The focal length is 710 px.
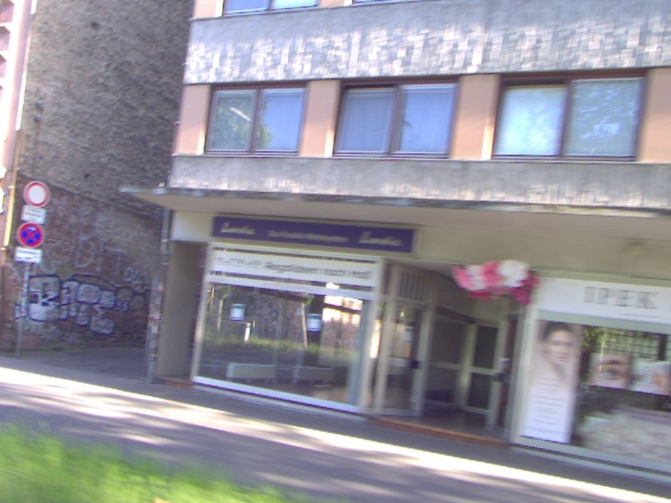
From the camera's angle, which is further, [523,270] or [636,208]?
[523,270]

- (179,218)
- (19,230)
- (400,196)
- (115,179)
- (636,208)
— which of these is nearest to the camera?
(636,208)

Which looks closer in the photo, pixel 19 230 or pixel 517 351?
pixel 517 351

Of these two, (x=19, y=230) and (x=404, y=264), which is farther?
(x=19, y=230)

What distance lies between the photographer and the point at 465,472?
30.8 ft

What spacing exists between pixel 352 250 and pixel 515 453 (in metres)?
4.46

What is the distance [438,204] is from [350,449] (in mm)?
3771

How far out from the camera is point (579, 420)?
1382cm

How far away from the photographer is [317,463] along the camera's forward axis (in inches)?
340

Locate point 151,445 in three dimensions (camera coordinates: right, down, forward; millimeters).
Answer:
(-2279, 2303, 8471)

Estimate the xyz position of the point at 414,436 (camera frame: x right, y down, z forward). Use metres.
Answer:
(1.35, 3.04, 11.90)

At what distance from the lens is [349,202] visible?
1152 cm

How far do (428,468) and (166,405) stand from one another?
4874mm

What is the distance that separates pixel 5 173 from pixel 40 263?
2.23m

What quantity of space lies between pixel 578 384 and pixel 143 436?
799 centimetres

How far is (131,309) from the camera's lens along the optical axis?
68.8 feet

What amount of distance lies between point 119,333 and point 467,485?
1436 centimetres

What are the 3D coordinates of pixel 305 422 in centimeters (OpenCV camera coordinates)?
(-52, 286, 1204)

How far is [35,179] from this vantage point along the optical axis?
57.5 feet

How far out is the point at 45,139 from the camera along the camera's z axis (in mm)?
17893

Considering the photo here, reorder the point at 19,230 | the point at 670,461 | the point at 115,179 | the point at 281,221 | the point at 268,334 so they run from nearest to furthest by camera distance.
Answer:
the point at 670,461 → the point at 281,221 → the point at 19,230 → the point at 115,179 → the point at 268,334

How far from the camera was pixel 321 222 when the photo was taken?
44.4ft

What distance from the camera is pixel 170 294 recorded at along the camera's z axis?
48.7 feet
